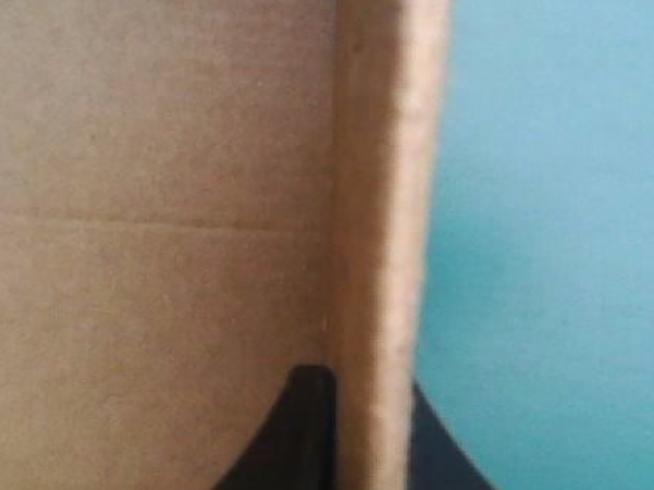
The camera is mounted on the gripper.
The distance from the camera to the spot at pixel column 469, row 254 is 18 cm.
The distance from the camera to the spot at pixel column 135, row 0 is 16 cm.
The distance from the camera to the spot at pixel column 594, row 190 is 17 cm.
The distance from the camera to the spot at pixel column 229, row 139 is 17 cm.
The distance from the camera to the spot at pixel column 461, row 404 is 18 cm.
